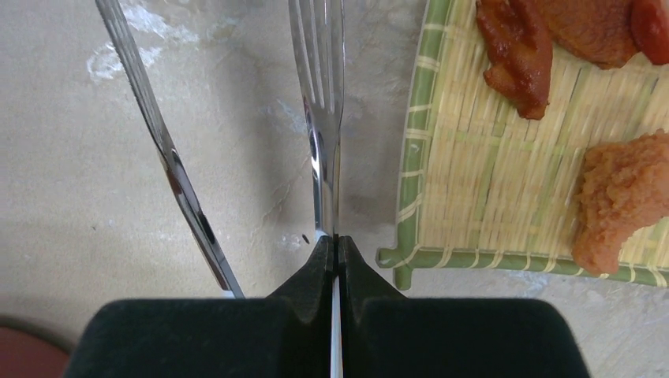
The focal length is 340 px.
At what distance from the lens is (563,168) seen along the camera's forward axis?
16.8cm

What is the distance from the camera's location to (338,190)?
0.560 ft

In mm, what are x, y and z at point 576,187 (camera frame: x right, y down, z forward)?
(119, -3, 171)

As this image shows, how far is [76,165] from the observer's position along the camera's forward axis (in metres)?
0.158

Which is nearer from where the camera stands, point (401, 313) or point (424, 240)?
point (401, 313)

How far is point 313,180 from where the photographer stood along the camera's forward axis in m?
0.169

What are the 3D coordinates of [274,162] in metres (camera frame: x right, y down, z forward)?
(-0.032, -0.015, 0.164)

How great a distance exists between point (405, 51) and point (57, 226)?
187mm

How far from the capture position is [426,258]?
6.23 inches

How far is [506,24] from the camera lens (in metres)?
0.134

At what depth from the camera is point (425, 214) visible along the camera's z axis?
0.160 m

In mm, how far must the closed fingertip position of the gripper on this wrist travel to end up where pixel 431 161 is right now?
60

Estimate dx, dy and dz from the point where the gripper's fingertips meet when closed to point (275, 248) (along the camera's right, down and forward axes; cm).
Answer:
(-3.2, 0.2, 3.0)

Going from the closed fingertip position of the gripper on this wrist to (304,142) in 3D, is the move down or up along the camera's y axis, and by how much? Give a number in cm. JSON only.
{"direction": "up", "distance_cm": 5.1}

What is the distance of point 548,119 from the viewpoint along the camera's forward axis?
160mm

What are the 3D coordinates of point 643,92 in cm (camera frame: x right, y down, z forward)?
(14.3, -4.8, 16.0)

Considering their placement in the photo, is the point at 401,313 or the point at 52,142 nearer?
the point at 401,313

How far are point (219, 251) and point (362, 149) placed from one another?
0.295ft

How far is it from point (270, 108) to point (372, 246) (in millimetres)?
87

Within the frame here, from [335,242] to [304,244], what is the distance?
0.038m

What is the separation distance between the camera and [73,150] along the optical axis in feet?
0.511

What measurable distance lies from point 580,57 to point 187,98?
0.562 feet

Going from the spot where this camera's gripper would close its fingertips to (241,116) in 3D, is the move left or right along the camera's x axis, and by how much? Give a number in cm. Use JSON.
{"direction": "left", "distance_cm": 4.3}

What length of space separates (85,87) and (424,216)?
16.1 centimetres

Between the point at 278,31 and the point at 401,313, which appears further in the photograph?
the point at 278,31
